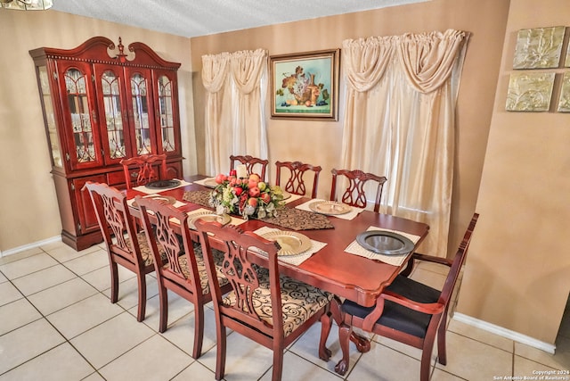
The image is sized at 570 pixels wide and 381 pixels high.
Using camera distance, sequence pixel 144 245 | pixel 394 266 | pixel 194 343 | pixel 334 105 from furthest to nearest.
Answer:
pixel 334 105 → pixel 144 245 → pixel 194 343 → pixel 394 266

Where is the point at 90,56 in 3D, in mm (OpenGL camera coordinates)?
(-1868, 1282, -3088)

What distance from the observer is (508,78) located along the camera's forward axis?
1900 millimetres

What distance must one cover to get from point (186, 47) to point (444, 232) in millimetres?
3890

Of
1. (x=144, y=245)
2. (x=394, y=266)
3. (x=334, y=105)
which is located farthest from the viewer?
(x=334, y=105)

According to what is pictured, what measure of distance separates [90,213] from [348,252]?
9.33 feet

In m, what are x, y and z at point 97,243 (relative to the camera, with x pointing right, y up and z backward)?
(-2.01, -0.56, -3.44)

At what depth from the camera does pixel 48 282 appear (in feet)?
8.93

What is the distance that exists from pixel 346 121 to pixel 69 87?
2672mm

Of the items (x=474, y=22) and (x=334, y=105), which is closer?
(x=474, y=22)

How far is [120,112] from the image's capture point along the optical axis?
3.44 metres

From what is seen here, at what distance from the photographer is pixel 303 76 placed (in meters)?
3.46

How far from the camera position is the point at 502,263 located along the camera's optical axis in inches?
82.1

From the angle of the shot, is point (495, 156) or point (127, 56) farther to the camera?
point (127, 56)

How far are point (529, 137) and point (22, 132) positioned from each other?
13.6 ft

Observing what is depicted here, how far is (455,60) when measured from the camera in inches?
103

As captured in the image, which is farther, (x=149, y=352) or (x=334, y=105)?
(x=334, y=105)

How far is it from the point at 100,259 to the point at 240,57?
2677 mm

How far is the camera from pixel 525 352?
2.02 metres

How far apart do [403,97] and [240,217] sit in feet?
6.16

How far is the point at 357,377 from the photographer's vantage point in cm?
181

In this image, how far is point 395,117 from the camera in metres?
2.99

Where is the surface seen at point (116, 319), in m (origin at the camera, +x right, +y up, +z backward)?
(-1.19, -0.91, -2.28)
